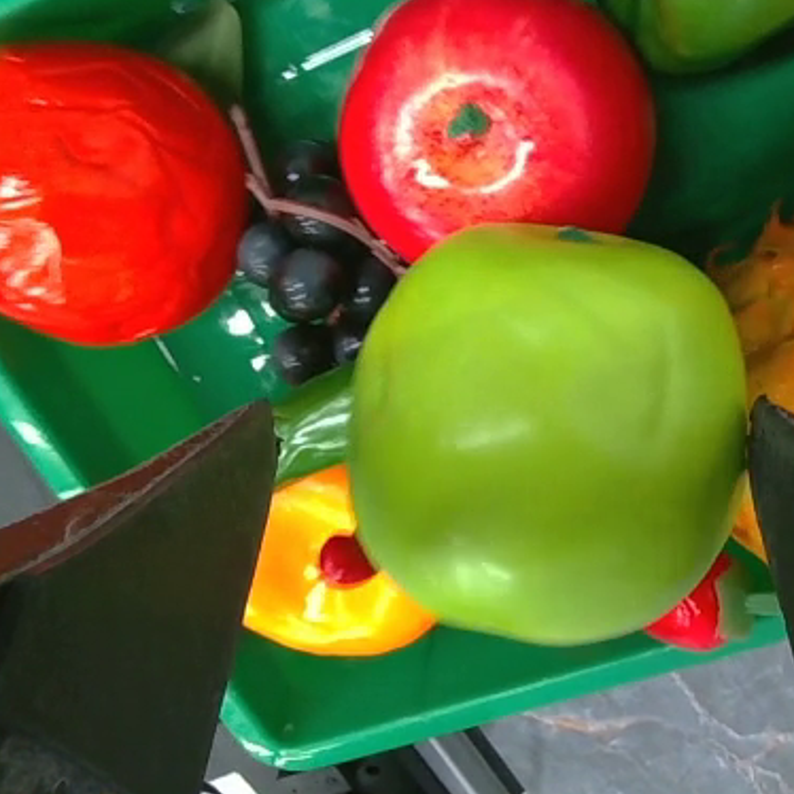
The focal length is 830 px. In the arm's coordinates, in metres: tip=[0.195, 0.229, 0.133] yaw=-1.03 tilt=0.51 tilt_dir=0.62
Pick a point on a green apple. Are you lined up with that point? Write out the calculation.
Green apple: at (550, 404)
Spot straight below the gripper: (509, 425)
Offset right in the image ≈ 0.007 m
Offset up in the image ≈ 0.012 m
Image right, in the arm's axes = (cos(yaw), sin(yaw)) = (cos(-1.03), sin(-1.03)) = (0.515, -0.857)
Image up, in the arm's axes = (-sin(yaw), cos(yaw)) = (0.857, 0.515)
Move = offset right × image right + offset up × image up = 0.007 × (0.515, -0.857) + 0.012 × (0.857, 0.515) = (0.014, 0.000) m
Target = tip + move = (0.195, 0.229) + (0.014, 0.000) = (0.209, 0.229) m
Length of the move = √(0.014² + 0.000²) = 0.014 m
Lined up (within 0.02 m)? 0.014 < 0.02, so yes
